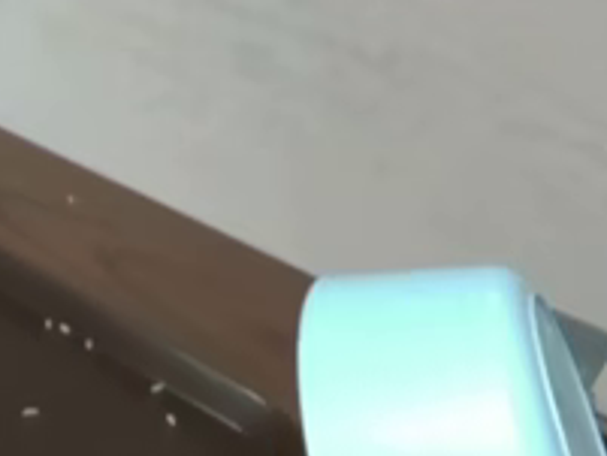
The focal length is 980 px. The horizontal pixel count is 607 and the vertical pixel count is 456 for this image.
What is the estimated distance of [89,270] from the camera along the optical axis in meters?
0.545

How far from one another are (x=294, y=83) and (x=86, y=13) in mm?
150

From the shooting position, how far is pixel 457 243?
0.624m

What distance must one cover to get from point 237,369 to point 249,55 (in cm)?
21.7

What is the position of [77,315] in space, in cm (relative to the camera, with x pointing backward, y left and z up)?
(-47.9, 11.4, -4.4)

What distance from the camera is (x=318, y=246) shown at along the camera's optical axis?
64.9 centimetres

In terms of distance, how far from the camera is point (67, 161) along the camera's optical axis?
67.6 centimetres

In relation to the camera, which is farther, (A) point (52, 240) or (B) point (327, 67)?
(B) point (327, 67)

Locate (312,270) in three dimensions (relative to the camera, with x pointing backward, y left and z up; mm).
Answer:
(-653, -3, -28)

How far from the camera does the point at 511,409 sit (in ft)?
0.692

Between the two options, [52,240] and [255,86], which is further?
[255,86]

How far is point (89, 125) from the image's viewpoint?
2.202 feet

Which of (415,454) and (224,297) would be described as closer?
(415,454)

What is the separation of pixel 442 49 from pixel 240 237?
17.3 cm

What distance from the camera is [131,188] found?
0.672 meters

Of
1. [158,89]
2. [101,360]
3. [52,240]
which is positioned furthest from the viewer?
[158,89]

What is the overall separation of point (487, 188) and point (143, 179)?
0.733 feet

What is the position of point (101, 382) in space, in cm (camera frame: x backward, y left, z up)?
(-44.2, 9.3, -7.1)

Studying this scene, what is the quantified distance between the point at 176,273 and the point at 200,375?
0.125 metres

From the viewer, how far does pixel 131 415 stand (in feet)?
1.408

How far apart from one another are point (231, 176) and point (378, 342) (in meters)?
0.438

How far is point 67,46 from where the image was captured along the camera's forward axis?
0.660m

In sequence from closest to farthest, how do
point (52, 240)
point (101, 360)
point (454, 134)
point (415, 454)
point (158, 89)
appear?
1. point (415, 454)
2. point (101, 360)
3. point (52, 240)
4. point (454, 134)
5. point (158, 89)
